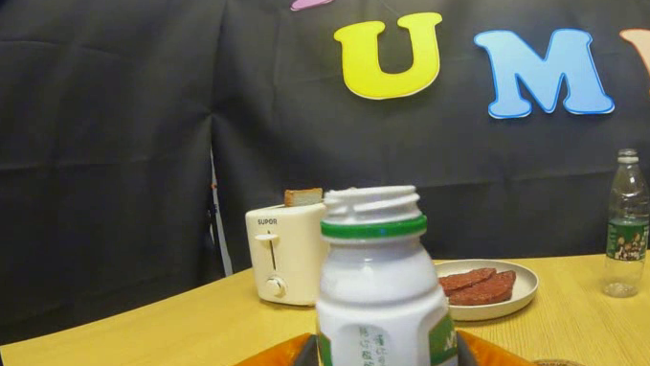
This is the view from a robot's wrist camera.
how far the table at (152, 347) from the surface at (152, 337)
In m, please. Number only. 0.033
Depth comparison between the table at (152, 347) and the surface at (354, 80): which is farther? surface at (354, 80)
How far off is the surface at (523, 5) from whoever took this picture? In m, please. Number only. 0.649
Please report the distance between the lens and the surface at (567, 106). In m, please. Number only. 0.588
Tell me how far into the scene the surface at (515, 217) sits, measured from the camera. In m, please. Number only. 0.628
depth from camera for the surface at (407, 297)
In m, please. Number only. 0.095
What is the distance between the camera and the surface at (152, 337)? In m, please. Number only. 0.307
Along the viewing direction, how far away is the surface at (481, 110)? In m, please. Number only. 0.686
